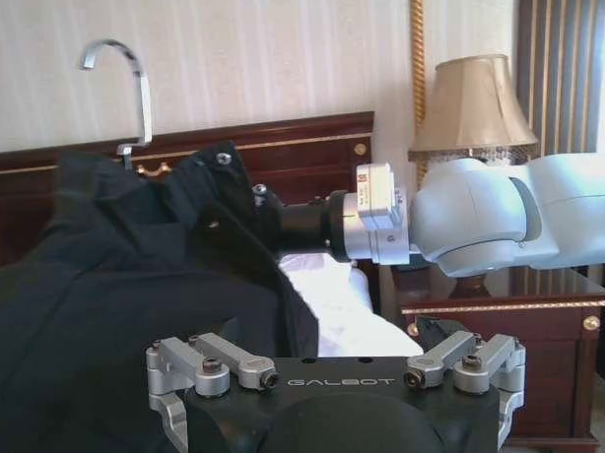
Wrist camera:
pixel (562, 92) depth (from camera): 1.505 m.
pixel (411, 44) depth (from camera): 1.553 m.
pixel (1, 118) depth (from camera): 1.837 m.
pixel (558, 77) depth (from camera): 1.496 m.
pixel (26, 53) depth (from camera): 1.756 m.
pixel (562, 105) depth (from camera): 1.514 m.
